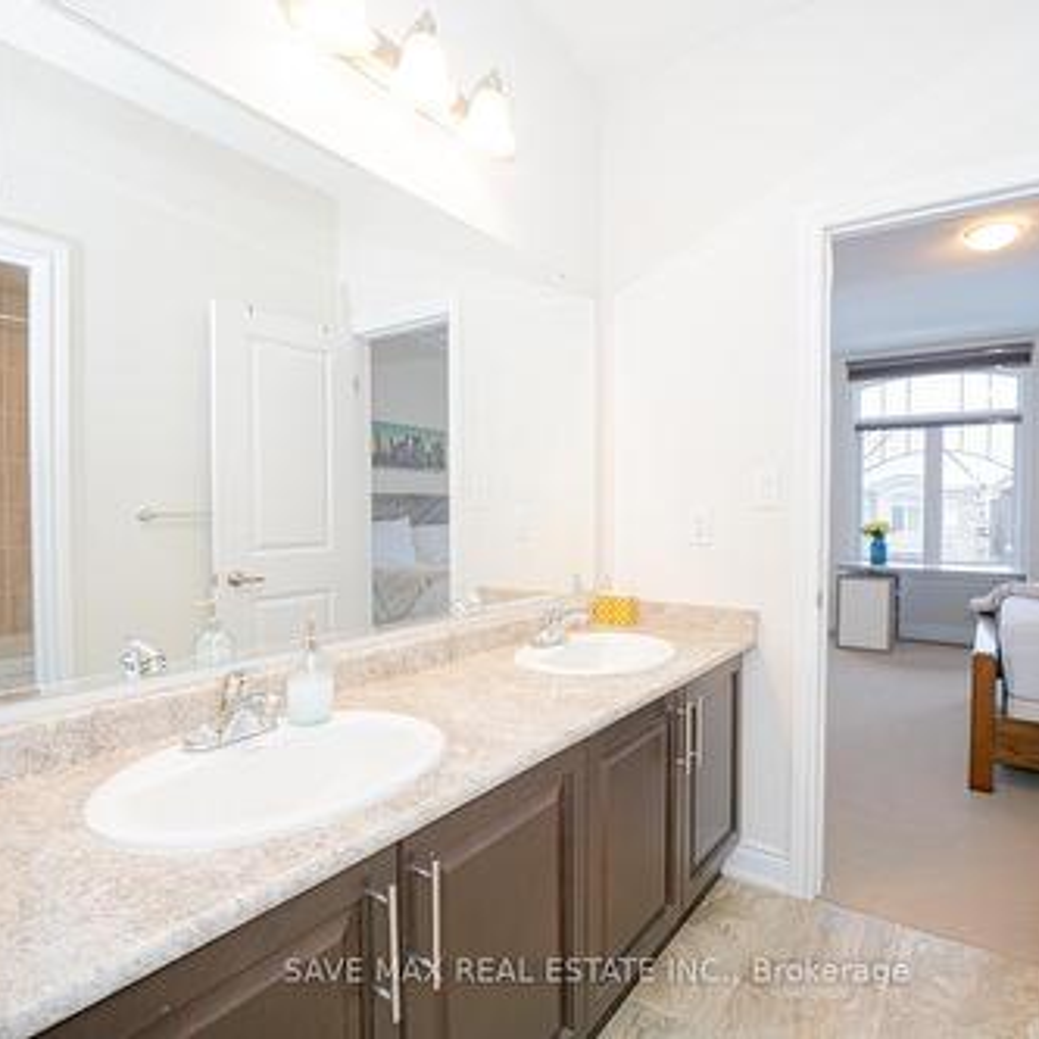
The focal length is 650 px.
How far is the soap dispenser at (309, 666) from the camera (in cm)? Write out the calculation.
Endpoints: (310, 619), (310, 725)
Physical span ≈ 19.6 cm
Span in pixels = 725 - 619 = 106 px
Depth = focal length · physical span / span in pixels = 650 · 19.6 / 106 = 120.2 cm
